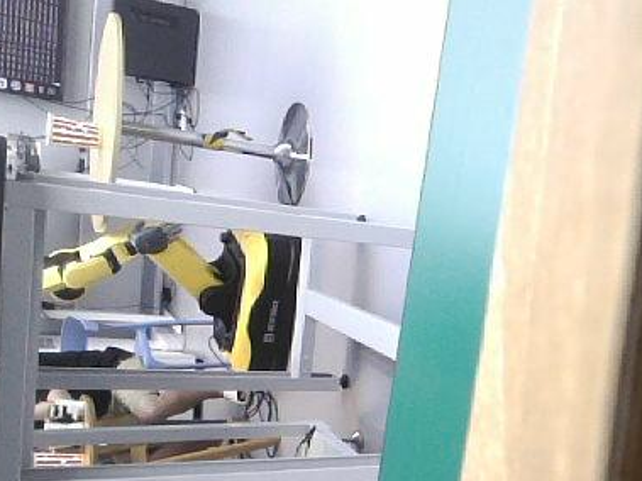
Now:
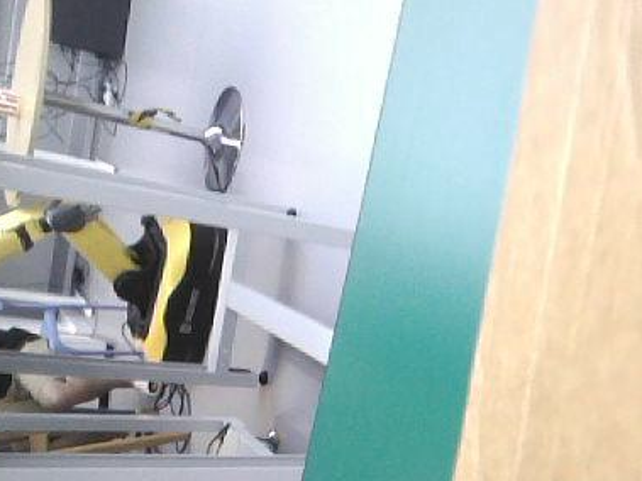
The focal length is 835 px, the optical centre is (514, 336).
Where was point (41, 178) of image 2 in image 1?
[124, 202]
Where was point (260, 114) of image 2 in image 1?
[324, 127]
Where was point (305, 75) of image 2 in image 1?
[366, 83]
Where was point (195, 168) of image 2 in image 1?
[268, 184]
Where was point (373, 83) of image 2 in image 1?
[432, 85]
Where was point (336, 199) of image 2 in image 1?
[399, 201]
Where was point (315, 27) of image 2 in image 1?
[373, 35]
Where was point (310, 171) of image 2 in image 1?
[376, 177]
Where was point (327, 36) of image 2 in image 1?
[385, 42]
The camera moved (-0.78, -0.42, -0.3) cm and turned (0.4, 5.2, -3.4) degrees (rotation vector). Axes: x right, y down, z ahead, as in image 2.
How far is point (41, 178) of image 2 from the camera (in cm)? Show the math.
In image 1: (124, 202)
Lens distortion: small
Corrected for the turn = (124, 202) rotated by (-0.4, -5.2, 3.4) degrees = (37, 175)
Parallax in x = 37 − 41 = -4 px, too small to triangulate
Depth ≈ 121.7 cm
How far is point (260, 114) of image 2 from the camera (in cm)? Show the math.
In image 1: (324, 127)
Lens distortion: small
Corrected for the turn = (324, 127) rotated by (-0.4, -5.2, 3.4) degrees = (256, 115)
Parallax in x = 256 − 260 = -4 px, too small to triangulate
Depth ≈ 254.9 cm
